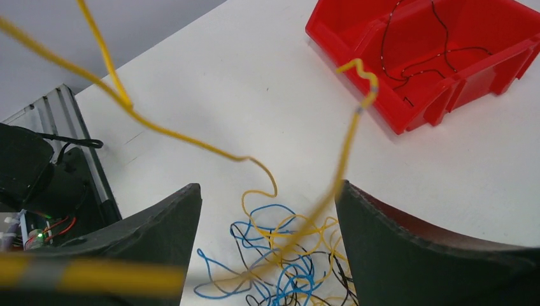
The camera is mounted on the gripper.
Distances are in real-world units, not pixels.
<question>How far are pixel 393,38 and pixel 251,227 from each other?</question>
<answer>Approx. 29.0 cm.</answer>
<question>By how much does the camera's distance to pixel 107,100 exceed its distance to pixel 239,282?</question>
<answer>Approx. 21.8 cm.</answer>
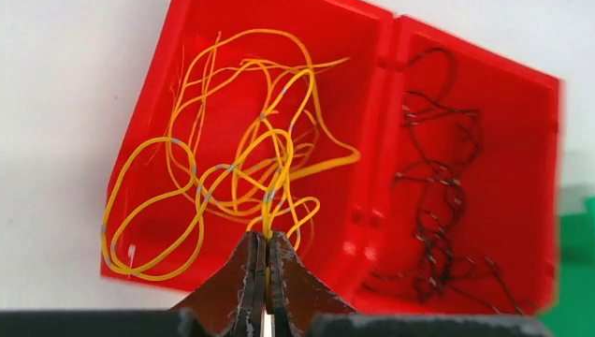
<question>How far are pixel 575,37 and pixel 75,255 from each other?</question>
<answer>Approx. 49.5 cm.</answer>
<question>By how much does the camera's distance to pixel 457,96 exceed its distance to pixel 232,315?</question>
<answer>Approx. 23.4 cm.</answer>
